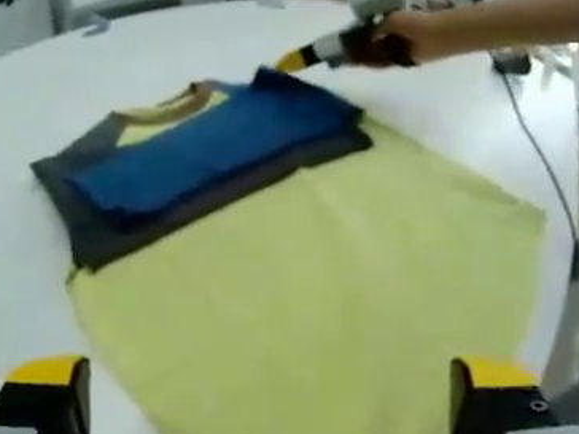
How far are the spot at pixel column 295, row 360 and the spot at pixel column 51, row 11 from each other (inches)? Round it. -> about 108 inches
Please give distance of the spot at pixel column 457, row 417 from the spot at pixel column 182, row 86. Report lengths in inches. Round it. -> about 18 inches
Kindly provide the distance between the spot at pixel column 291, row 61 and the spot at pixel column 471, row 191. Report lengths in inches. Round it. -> about 10 inches
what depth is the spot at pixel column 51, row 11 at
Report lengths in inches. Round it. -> about 65 inches
